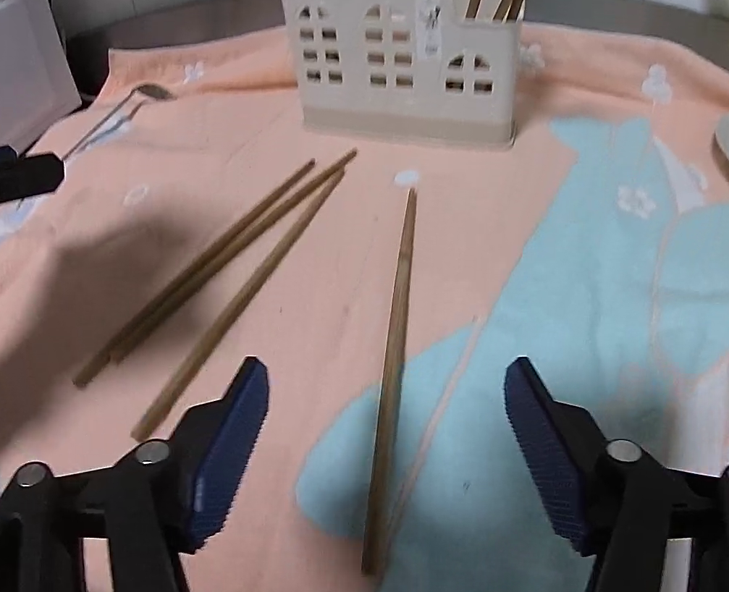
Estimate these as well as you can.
> what is the distance from camera to point (136, 92) minus the distance to point (708, 144)
(in meters) A rough figure will do. Digits only.
0.13
> Find the distance between point (100, 413) and the camera. (in meters) A rough figure will do. Digits only.
0.21
> How far is it from point (136, 92) over to point (328, 457), in meters? A rough figure will do. Digits only.
0.48
